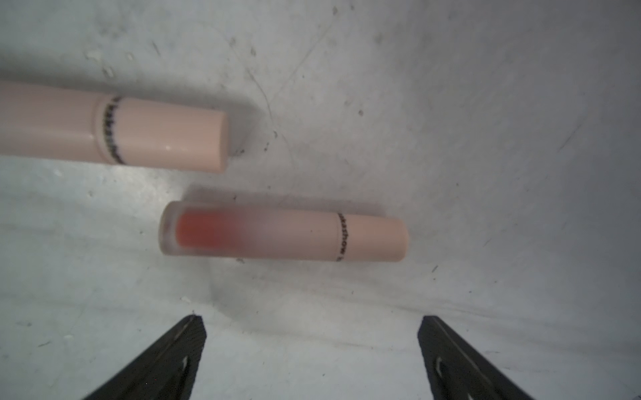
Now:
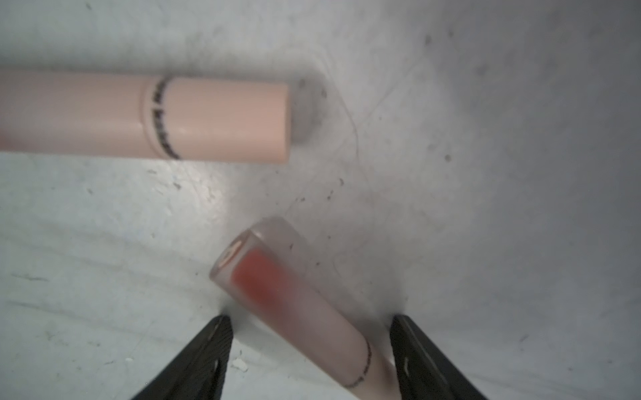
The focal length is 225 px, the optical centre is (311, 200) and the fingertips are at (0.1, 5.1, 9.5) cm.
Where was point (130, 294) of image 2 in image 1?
[66, 261]
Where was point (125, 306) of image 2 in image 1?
[61, 275]
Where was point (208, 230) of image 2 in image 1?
[151, 185]
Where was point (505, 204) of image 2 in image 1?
[408, 152]
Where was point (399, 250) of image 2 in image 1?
[330, 195]
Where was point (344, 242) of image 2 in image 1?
[282, 191]
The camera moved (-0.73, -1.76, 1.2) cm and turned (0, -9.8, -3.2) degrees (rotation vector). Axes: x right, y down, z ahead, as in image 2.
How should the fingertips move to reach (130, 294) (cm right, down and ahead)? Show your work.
Same point in image 1: (66, 261)
Lens distortion: small
Without the rotation = (66, 261) rotated by (0, 9.8, 3.2) degrees = (135, 241)
Parallax in y = 241 - 294 = -53 px
Pixels from centre = 241 - 200 = 41 px
Depth = (focal length * move down - pixels from centre * move ahead) / parallax = (225 * (-1.76) - 41 * 1.2) / (-53) = (-396 - 49.2) / (-53) = -445.2 / (-53) = 8.4 cm
Right of the camera ≈ -6.8 cm
Down from the camera ≈ 3.3 cm
From the fingertips = (right, down, depth) - fingertips = (-6.8, 3.3, 8.4) - (0.1, 5.1, 9.5) = (-6.9, -1.8, -1.1) cm
Between the fingers? no
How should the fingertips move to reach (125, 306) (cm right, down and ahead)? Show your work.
Same point in image 1: (61, 275)
Lens distortion: small
Without the rotation = (61, 275) rotated by (0, 9.8, 3.2) degrees = (131, 253)
Parallax in y = 253 - 306 = -53 px
Pixels from centre = 253 - 200 = 53 px
Depth = (focal length * move down - pixels from centre * move ahead) / parallax = (225 * (-1.76) - 53 * 1.2) / (-53) = (-396 - 63.6) / (-53) = -459.6 / (-53) = 8.7 cm
Right of the camera ≈ -7.2 cm
Down from the camera ≈ 3.9 cm
From the fingertips = (right, down, depth) - fingertips = (-7.2, 3.9, 8.7) - (0.1, 5.1, 9.5) = (-7.3, -1.2, -0.8) cm
Between the fingers? no
